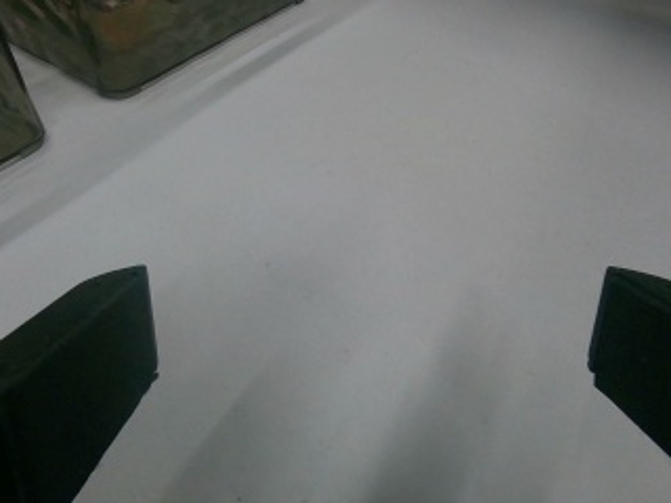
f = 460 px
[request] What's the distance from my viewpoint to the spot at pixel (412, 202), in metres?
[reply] roughly 0.180 m
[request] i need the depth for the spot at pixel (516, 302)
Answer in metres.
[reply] roughly 0.156 m
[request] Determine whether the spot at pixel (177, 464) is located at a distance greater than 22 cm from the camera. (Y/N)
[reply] N
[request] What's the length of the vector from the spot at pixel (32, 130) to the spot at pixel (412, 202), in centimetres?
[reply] roughly 14.6 cm
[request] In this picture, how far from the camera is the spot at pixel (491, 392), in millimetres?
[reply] roughly 135 mm
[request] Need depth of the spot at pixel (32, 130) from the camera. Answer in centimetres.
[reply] roughly 16.8 cm
